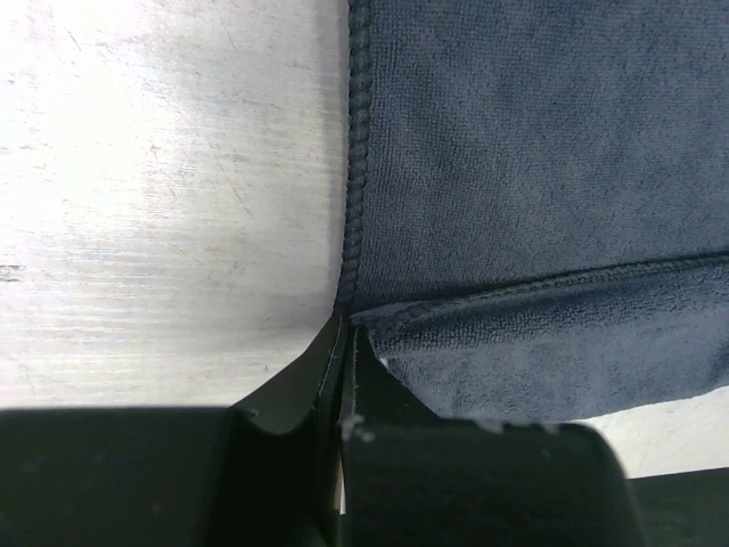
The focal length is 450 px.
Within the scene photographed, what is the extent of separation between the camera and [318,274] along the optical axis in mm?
147

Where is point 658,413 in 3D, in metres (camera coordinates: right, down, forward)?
(0.162, 0.073, 0.242)

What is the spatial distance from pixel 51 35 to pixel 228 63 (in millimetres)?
38

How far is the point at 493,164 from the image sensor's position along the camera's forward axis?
0.143 meters

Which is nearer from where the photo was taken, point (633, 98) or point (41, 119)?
point (41, 119)

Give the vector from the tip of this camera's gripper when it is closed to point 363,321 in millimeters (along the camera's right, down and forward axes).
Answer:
(6, -2, 10)

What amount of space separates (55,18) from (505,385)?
0.647 ft

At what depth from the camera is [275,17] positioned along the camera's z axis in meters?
0.107

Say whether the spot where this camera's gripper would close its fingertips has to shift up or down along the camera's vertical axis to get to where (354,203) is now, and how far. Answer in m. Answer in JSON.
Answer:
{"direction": "up", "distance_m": 0.040}

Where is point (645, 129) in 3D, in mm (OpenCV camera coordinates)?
(96, -51, 150)

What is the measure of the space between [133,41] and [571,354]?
19.4 centimetres

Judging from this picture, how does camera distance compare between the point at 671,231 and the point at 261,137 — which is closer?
the point at 261,137

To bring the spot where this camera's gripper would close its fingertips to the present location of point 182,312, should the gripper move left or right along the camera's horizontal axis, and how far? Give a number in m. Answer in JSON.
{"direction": "left", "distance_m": 0.053}

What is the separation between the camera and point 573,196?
0.157 meters

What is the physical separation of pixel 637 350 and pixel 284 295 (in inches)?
6.52

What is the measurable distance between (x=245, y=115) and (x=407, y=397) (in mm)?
82

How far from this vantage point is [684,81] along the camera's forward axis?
14.3cm

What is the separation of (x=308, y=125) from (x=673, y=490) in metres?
0.337

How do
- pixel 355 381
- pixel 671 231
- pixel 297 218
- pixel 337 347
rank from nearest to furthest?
pixel 355 381
pixel 337 347
pixel 297 218
pixel 671 231

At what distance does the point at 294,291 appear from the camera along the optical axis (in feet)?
0.488

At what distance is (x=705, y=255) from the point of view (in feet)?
0.618

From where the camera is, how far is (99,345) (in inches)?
5.64

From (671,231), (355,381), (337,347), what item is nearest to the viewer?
(355,381)

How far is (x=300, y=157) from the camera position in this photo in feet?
0.413

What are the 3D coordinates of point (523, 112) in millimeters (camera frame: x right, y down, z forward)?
(50, -51, 137)

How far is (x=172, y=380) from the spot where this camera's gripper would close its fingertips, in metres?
0.065

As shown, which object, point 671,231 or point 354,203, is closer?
point 354,203
